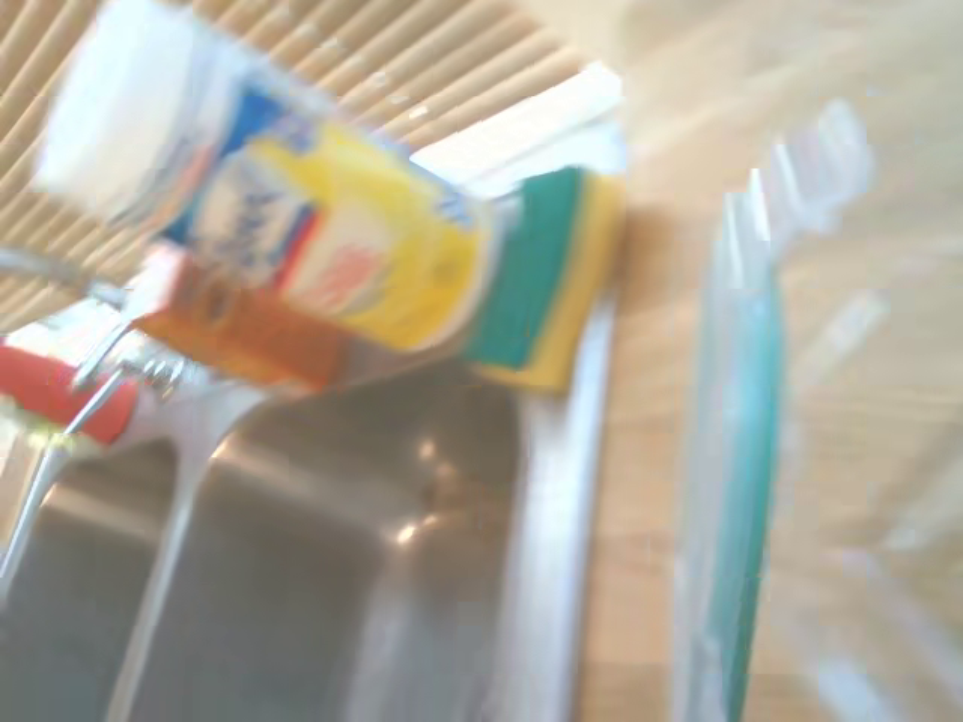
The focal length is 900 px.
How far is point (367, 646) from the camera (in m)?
0.709
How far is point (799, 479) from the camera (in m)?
0.315
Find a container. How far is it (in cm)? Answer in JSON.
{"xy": [182, 139], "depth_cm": 39.4}
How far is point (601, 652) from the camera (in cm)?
35.3
